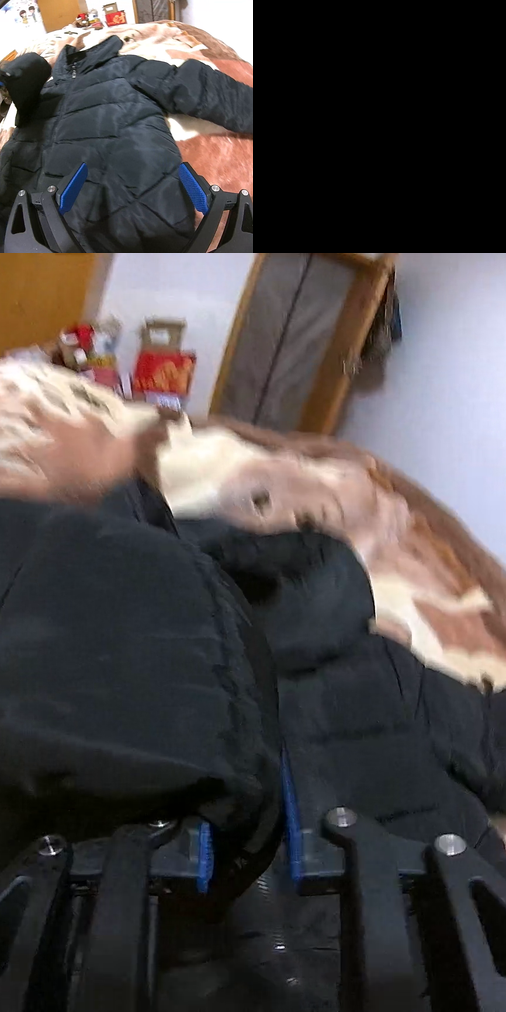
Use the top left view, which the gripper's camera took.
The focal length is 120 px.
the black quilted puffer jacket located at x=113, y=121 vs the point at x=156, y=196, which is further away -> It's the black quilted puffer jacket located at x=113, y=121.
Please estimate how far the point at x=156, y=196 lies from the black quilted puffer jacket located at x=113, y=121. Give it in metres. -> Looks like 0.140 m.
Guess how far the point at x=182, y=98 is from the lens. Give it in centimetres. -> Maybe 19.5 cm.
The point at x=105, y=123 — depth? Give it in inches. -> Approximately 8.3 in.
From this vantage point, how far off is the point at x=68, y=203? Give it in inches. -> It's about 2.6 in away.
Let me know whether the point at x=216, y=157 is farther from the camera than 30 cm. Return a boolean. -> False
